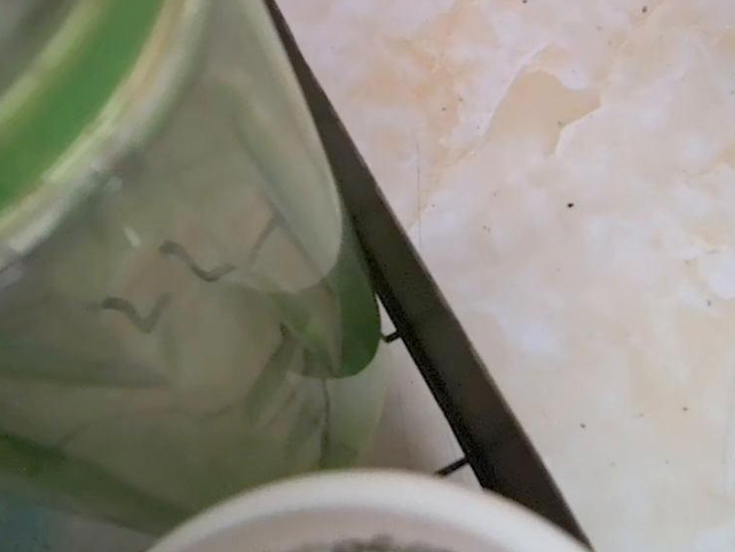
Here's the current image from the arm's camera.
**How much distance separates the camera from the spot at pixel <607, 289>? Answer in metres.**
0.213 metres

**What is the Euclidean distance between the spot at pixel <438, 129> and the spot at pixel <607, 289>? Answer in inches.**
3.0 inches

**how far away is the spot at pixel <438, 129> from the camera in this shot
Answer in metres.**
0.237 metres

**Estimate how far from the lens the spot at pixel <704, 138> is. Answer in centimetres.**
23.3 centimetres

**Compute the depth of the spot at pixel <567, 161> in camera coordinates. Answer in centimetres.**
23.1 centimetres

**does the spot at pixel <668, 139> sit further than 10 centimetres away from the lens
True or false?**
true

